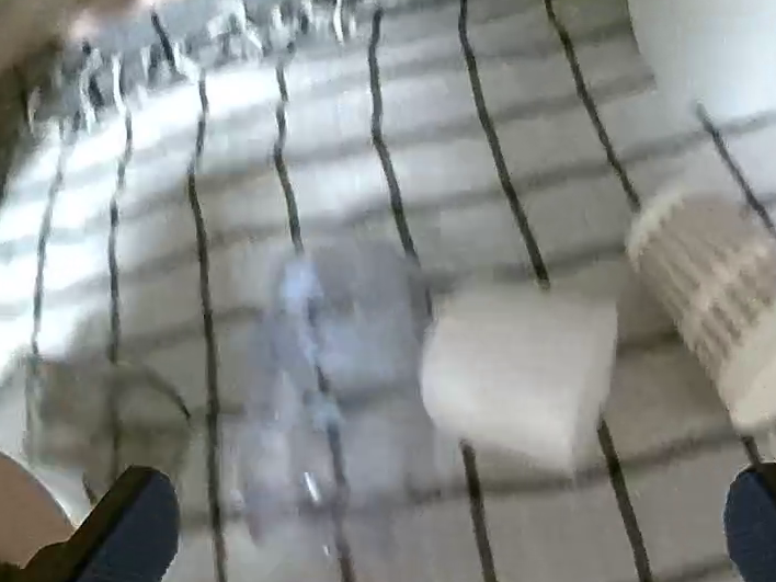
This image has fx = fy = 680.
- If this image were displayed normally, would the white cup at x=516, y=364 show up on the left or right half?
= right
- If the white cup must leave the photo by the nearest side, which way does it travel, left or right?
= right
